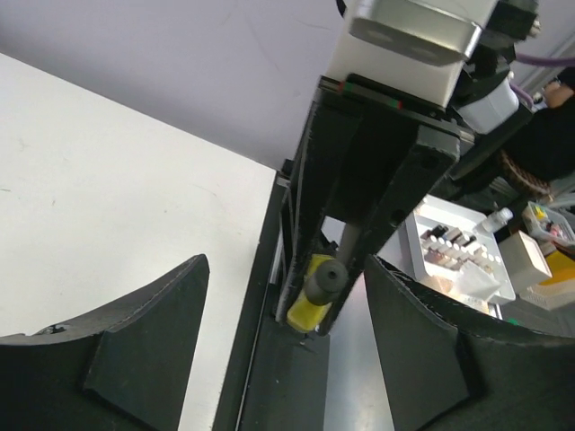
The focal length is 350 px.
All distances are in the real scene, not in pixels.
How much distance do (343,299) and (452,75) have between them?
125 mm

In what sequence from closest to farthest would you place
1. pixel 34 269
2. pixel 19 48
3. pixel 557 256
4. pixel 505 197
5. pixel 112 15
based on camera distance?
1. pixel 34 269
2. pixel 112 15
3. pixel 19 48
4. pixel 557 256
5. pixel 505 197

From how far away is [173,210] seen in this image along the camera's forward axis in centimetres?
65.3

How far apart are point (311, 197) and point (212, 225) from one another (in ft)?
1.672

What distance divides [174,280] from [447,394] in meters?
0.081

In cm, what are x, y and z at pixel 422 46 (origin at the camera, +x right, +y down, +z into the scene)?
(4.7, -6.2, 12.5)

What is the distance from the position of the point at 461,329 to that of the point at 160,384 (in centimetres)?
7.9

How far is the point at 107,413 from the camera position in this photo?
0.072m

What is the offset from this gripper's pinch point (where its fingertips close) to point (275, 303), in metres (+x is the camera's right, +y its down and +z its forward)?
(-0.024, 0.129, 0.475)

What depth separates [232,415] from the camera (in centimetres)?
50.1

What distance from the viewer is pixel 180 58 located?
709 millimetres

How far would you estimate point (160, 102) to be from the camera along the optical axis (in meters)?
0.793

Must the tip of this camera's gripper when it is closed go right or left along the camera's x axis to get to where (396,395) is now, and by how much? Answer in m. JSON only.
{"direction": "right", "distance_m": 0.035}

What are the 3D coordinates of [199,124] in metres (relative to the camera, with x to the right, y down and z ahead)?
(-0.212, -0.226, 0.822)

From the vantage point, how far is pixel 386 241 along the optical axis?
0.628 ft

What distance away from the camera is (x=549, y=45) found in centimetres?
58.9

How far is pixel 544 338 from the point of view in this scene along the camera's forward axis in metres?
0.065

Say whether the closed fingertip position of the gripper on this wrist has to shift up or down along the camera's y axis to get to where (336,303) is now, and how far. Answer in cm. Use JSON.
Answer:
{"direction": "down", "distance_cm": 2.9}

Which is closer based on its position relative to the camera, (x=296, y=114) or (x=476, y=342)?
(x=476, y=342)

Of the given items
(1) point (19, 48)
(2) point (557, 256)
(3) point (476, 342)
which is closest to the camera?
(3) point (476, 342)

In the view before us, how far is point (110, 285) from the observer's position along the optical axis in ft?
1.743

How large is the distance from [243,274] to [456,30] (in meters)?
0.562

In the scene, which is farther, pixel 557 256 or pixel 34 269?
pixel 557 256

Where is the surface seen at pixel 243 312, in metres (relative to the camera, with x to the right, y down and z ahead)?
(-0.079, 0.154, 0.597)

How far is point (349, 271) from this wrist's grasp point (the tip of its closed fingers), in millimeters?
61

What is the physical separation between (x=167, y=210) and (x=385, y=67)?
21.92 inches

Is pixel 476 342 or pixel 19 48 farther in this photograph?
pixel 19 48
